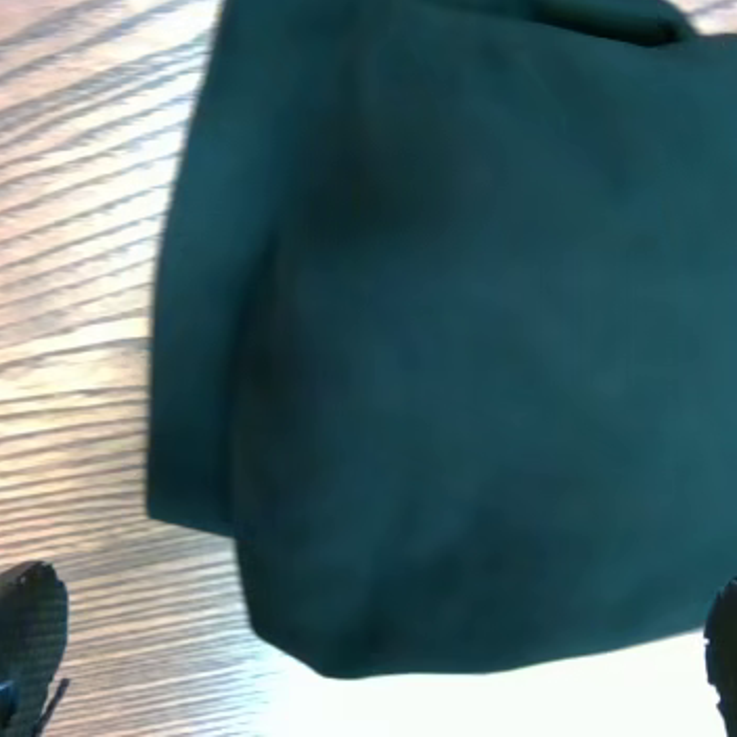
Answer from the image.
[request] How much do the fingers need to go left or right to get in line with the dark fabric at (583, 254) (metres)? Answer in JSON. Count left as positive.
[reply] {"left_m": -0.056}
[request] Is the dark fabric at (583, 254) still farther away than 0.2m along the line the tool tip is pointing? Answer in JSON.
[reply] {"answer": false}
